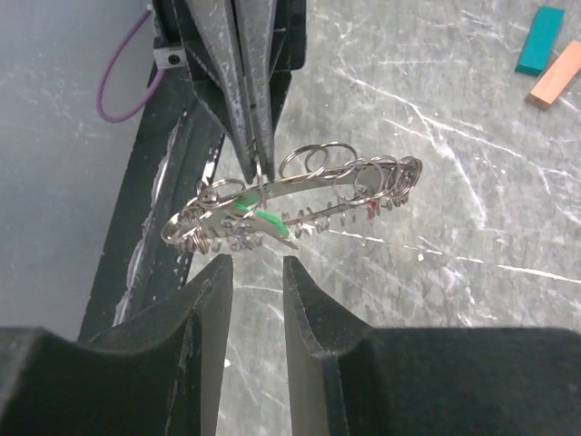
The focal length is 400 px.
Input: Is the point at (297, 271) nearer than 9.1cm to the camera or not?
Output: no
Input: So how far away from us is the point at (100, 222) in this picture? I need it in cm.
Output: Maybe 49.7cm.
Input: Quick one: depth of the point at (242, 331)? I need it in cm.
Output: Its depth is about 44.6cm.
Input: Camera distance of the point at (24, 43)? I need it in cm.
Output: Depth: 57.8cm.
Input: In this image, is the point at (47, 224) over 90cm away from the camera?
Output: no
